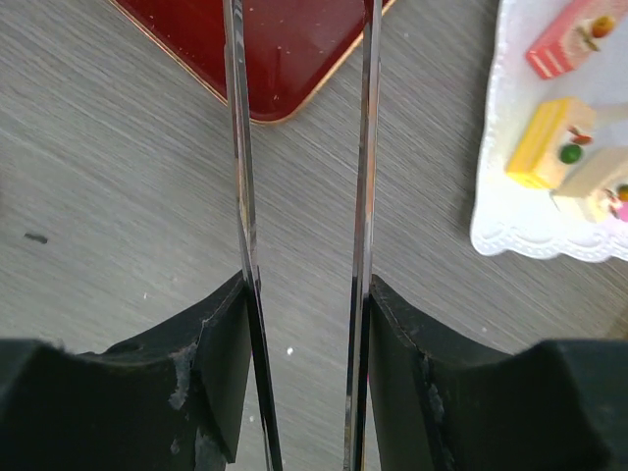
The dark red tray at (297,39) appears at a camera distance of 26 cm.
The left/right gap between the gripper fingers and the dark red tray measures 1 cm to the left.
